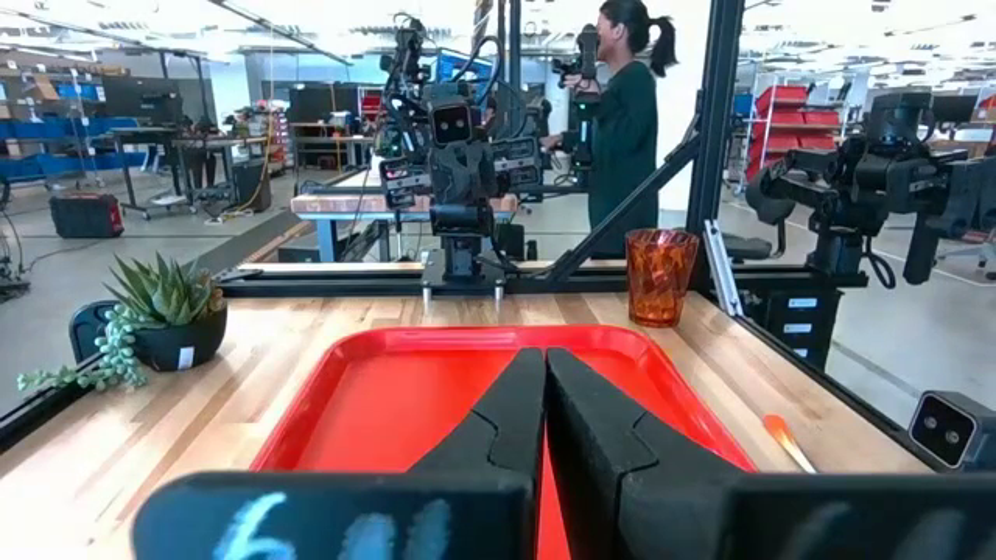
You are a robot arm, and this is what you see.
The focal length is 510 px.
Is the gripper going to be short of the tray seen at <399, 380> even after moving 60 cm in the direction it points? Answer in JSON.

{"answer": false}

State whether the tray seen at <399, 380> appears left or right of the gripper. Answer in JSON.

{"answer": "left"}

